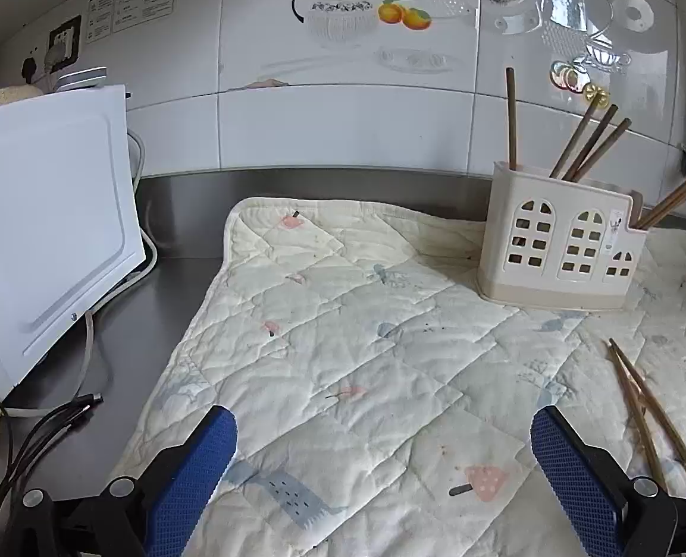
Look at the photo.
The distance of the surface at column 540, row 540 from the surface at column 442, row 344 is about 0.186 m.
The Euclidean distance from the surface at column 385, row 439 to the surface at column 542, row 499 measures 0.106 m.
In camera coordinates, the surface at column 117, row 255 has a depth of 0.395 m.
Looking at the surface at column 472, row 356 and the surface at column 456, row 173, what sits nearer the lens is the surface at column 472, row 356.
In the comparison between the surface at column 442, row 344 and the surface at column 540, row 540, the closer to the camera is the surface at column 540, row 540.
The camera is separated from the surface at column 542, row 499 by 0.162 m.
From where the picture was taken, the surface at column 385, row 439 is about 0.215 m away.
